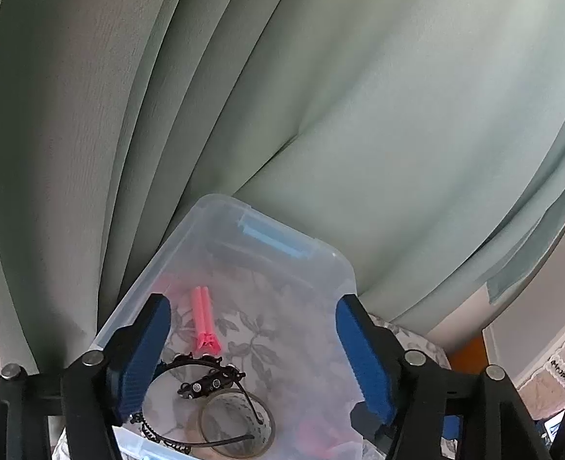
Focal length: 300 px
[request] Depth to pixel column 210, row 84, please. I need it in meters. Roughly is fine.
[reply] About 0.30 m.
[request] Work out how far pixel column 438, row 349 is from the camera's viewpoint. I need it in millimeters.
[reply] About 593 mm.
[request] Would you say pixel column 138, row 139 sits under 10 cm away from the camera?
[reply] No.
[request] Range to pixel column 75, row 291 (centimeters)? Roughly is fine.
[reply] About 19 cm.
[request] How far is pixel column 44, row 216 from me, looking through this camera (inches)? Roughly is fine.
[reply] About 5 in.
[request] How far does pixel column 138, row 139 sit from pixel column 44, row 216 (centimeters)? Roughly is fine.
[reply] About 14 cm.
